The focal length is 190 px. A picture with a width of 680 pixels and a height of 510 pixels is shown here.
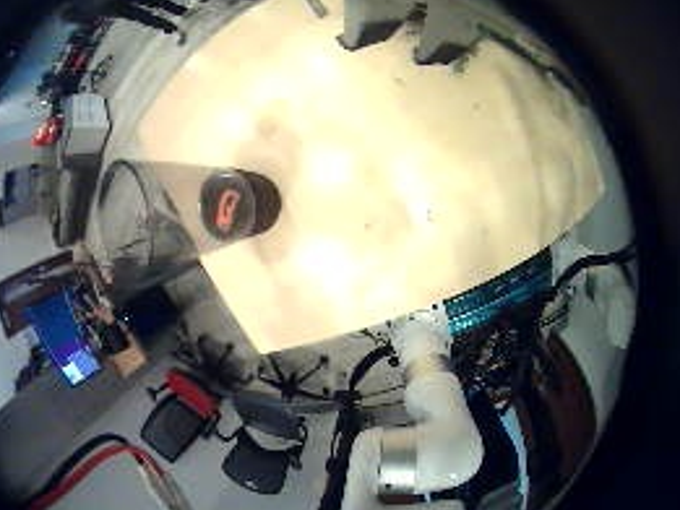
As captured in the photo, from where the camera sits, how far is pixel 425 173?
0.306m

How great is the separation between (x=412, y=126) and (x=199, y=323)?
2.018m

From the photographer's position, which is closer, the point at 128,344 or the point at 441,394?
the point at 441,394

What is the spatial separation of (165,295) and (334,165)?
83.41 inches

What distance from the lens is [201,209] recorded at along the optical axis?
15.5 cm

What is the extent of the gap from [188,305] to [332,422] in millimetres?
1668

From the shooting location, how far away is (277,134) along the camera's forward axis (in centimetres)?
30.8

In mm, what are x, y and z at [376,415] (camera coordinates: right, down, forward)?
(423, 1431, 1457)

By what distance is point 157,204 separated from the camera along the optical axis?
101 millimetres

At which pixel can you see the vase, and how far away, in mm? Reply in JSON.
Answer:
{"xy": [196, 206], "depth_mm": 148}

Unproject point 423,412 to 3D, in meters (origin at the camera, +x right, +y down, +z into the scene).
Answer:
(0.133, 0.213, 0.219)

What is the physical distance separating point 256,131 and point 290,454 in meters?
1.526

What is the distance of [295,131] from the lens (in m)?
0.306

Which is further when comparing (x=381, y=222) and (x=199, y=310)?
(x=199, y=310)

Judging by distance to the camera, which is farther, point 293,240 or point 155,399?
point 155,399

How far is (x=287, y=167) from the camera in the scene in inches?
12.76

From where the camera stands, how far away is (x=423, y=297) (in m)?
0.358

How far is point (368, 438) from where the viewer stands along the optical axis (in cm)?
18.6
